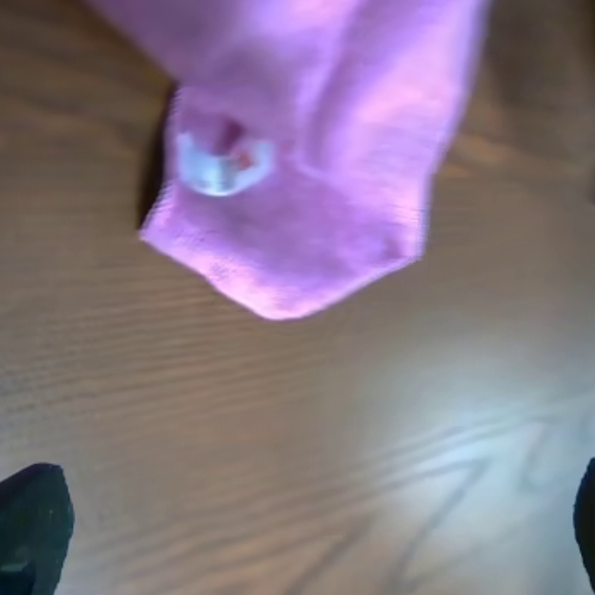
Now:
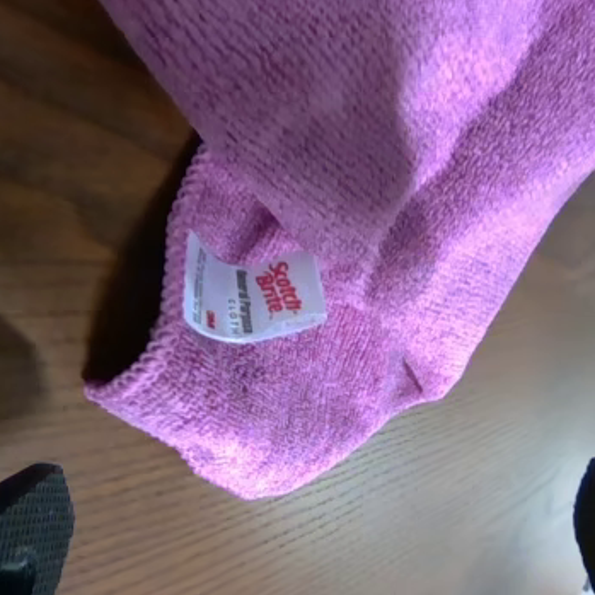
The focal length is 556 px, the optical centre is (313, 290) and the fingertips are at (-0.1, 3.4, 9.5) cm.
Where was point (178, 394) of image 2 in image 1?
[189, 221]
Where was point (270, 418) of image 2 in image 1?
[261, 249]
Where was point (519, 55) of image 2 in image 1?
out of view
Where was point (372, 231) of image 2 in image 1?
[293, 114]
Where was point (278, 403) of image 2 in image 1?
[266, 240]
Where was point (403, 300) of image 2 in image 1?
[331, 159]
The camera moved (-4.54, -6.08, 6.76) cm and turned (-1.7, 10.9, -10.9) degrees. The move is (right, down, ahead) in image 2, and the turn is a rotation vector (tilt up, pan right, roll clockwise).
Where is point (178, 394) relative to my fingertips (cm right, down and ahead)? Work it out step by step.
Match in image 1: (189, 221)
Lens distortion: small
With the camera's turn undone = (189, 221) rotated by (1.7, -10.9, 10.9) degrees = (90, 165)
Disparity in y = 165 - 394 = -229 px
Pixels from centre = 165 - 290 = -125 px
Depth = (focal length * move down - pixels from centre * move ahead) / disparity = (556 * (-6.08) - (-125) * 6.76) / (-229) = (-3380.48 - (-845)) / (-229) = -2535.48 / (-229) = 11.1 cm
Right of the camera = (x - centre x) * depth / focal length = (178 - 313) * 11.1 / 556 = -2.7 cm
Down from the camera = (y - centre y) * depth / focal length = (394 - 290) * 11.1 / 556 = 2.1 cm
Offset = (right, down, depth) - fingertips = (-2.7, 2.1, 11.1) - (-0.1, 3.4, 9.5) = (-2.6, -1.3, 1.6) cm
Between the fingers? no
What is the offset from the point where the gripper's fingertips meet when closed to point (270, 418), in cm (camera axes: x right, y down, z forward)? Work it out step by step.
Match in image 1: (261, 249)
Lens distortion: small
With the camera's turn undone = (261, 249) rotated by (1.7, -10.9, 10.9) degrees = (162, 211)
Disparity in y = 211 - 418 = -207 px
Pixels from centre = 211 - 290 = -79 px
Depth = (focal length * move down - pixels from centre * move ahead) / disparity = (556 * (-6.08) - (-79) * 6.76) / (-207) = (-3380.48 - (-534.04)) / (-207) = -2846.44 / (-207) = 13.8 cm
Right of the camera = (x - centre x) * depth / focal length = (270 - 313) * 13.8 / 556 = -1.1 cm
Down from the camera = (y - centre y) * depth / focal length = (418 - 290) * 13.8 / 556 = 3.2 cm
Offset = (right, down, depth) - fingertips = (-1.1, 3.2, 13.8) - (-0.1, 3.4, 9.5) = (-1.0, -0.2, 4.3) cm
Between the fingers? no
